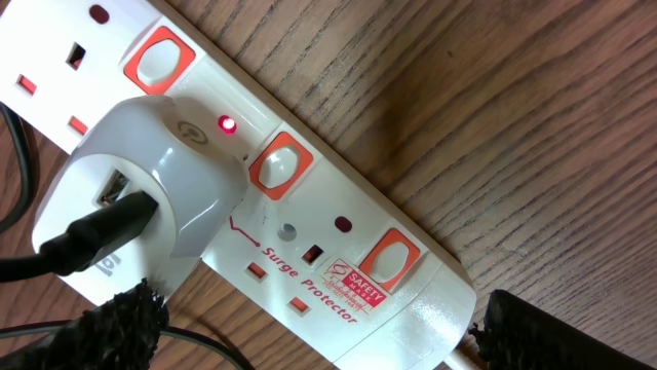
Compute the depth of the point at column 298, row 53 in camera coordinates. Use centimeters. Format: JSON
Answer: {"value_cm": 12.8}
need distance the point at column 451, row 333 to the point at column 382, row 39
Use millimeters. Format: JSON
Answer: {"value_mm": 115}
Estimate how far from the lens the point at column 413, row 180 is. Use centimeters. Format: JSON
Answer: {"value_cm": 13.8}
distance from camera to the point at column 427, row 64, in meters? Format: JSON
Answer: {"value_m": 0.124}
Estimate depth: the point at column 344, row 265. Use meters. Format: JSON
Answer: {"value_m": 0.125}
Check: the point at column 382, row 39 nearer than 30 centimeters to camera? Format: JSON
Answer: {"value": true}
